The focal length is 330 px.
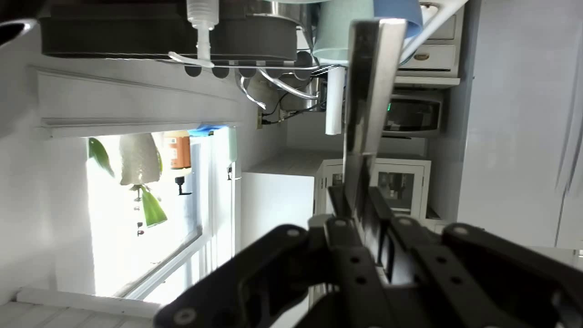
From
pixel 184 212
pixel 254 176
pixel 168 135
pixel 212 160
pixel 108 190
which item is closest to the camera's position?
pixel 108 190

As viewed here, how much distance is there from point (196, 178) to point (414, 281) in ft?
3.631

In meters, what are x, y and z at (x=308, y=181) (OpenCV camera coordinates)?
(0.059, 0.062, 1.352)

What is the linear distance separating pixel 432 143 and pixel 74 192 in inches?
75.76

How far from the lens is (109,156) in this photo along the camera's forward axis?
0.663 meters

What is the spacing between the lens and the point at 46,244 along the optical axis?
19.77 inches

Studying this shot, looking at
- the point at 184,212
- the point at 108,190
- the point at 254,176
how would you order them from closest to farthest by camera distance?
the point at 108,190, the point at 184,212, the point at 254,176

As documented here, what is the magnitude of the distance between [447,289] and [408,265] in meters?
0.020

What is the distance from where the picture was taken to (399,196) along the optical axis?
2.015 metres

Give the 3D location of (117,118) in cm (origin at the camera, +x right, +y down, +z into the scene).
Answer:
(-32.5, -8.9, 61.7)

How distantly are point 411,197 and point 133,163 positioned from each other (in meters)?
1.663

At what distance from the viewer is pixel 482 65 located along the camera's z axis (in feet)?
5.205

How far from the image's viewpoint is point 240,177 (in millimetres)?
1371

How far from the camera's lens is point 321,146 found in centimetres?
224.2

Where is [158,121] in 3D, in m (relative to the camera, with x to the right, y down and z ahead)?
(-0.304, -0.100, 0.748)

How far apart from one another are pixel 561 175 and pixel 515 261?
6.371ft

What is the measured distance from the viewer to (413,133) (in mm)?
1979

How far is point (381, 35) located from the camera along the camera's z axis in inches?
4.62

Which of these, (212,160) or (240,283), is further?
(212,160)

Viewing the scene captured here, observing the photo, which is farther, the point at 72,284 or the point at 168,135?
the point at 168,135

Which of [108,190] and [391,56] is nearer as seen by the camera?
[391,56]

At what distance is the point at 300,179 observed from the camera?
4.444 feet

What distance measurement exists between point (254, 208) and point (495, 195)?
1203 millimetres
